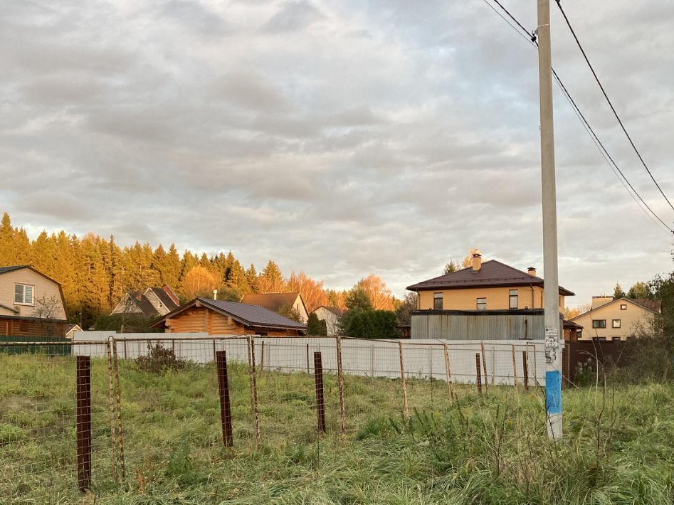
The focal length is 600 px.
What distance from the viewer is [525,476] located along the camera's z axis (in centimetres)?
563

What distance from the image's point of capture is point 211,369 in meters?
16.8

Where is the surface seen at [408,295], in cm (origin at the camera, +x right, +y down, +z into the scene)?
(764, 462, 6510)

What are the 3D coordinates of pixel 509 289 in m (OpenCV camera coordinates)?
(11.13, 2.42, 39.69)

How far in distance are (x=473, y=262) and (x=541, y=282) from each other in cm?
593

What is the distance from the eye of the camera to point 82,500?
528 centimetres

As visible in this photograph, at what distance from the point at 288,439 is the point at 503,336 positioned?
29.0 metres

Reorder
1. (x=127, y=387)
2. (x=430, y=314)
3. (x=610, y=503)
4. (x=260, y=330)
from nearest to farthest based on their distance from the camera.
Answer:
(x=610, y=503)
(x=127, y=387)
(x=260, y=330)
(x=430, y=314)

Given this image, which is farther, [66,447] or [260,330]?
[260,330]

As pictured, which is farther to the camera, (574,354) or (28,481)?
(574,354)

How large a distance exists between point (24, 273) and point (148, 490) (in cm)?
3785

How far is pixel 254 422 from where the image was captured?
7896mm

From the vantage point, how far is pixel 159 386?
14.6m

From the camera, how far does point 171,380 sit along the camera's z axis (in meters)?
15.6

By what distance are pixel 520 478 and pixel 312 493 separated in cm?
191

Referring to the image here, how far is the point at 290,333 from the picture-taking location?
36.0m

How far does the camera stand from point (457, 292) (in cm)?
4146

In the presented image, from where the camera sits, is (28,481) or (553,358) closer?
(28,481)

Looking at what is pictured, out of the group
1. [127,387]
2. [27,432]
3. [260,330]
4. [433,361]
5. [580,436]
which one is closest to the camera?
[580,436]

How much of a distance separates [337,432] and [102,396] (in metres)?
5.49

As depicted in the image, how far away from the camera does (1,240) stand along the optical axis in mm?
71609

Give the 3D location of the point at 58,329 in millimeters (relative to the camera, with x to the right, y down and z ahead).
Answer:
(-18809, 5216, 39719)

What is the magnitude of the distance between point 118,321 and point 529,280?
34706mm
